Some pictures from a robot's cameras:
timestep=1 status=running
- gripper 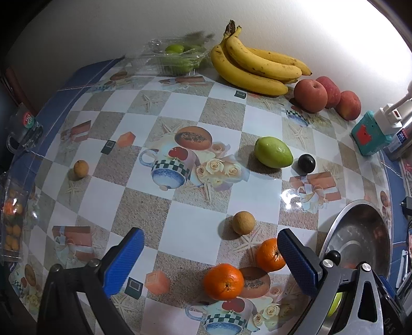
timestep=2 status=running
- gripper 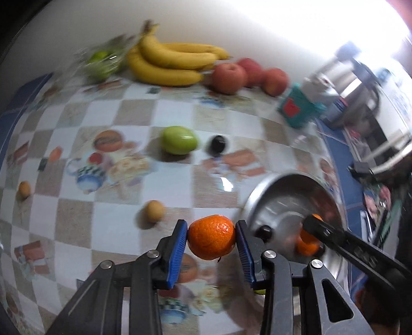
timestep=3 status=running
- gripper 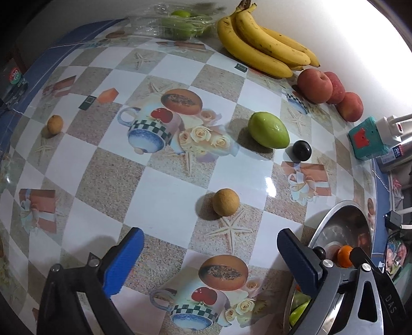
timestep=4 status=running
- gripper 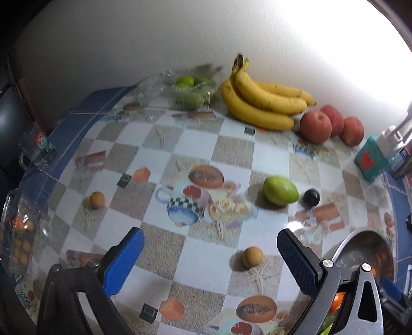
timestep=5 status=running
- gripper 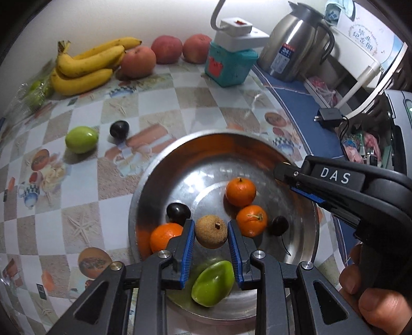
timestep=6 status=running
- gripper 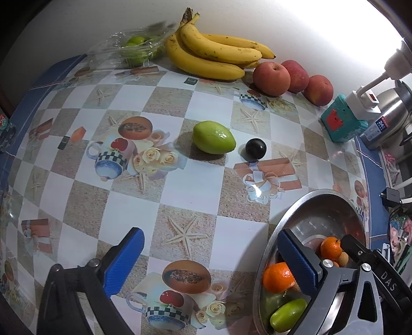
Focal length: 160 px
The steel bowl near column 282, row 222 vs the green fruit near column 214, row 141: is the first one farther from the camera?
No.
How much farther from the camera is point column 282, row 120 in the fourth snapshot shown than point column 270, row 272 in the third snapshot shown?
145 mm.
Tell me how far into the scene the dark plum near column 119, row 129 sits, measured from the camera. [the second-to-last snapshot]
Roughly 193 mm.
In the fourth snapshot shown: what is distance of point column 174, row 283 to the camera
Roughly 155 mm.
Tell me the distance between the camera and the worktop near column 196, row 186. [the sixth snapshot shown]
Roughly 188 mm.
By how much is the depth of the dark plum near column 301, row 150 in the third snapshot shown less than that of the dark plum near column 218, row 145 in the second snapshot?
49 mm.
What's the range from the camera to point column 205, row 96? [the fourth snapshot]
Roughly 321 mm.
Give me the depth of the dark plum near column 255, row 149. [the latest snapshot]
Roughly 199 mm.
